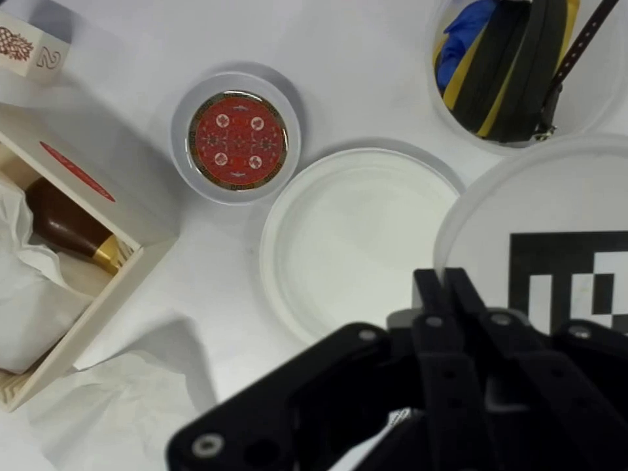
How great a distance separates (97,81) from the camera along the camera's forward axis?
0.337 meters

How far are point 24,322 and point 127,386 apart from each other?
0.271 ft

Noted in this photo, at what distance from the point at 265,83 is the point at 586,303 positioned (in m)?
0.241

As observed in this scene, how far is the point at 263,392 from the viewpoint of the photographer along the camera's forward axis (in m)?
0.100

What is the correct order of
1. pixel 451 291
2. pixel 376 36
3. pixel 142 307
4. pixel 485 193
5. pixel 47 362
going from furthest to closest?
pixel 142 307, pixel 376 36, pixel 47 362, pixel 485 193, pixel 451 291

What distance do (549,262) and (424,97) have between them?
7.38 inches

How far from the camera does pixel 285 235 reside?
347 millimetres

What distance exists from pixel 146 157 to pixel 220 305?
0.116 meters

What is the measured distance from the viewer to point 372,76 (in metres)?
0.328

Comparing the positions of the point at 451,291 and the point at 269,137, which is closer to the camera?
the point at 451,291

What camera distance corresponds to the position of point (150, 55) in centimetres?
33.4

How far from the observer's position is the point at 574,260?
0.172 metres

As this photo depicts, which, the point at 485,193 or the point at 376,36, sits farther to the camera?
the point at 376,36

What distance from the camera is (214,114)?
330 mm

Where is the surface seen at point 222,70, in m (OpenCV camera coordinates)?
(-0.062, -0.112, 0.333)

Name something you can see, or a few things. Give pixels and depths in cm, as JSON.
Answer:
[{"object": "translucent lid", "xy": [587, 218], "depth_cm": 17.0}, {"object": "tub", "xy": [596, 99], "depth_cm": 32.2}, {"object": "white plate", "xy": [352, 236], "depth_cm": 34.5}]

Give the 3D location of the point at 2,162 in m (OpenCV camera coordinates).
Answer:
(-0.199, -0.047, 0.327)

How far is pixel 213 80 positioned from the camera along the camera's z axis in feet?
1.071
